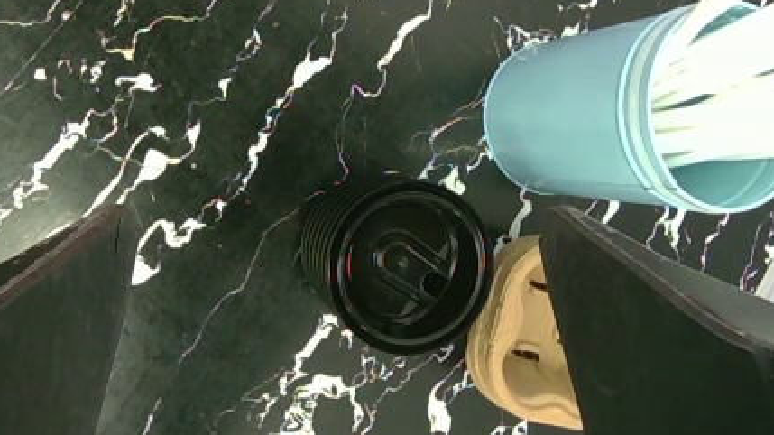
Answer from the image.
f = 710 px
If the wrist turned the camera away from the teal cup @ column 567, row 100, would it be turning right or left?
left
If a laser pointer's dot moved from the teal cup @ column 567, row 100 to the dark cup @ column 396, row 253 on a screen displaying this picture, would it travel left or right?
left
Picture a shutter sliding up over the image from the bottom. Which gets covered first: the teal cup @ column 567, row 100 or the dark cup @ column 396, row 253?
the dark cup
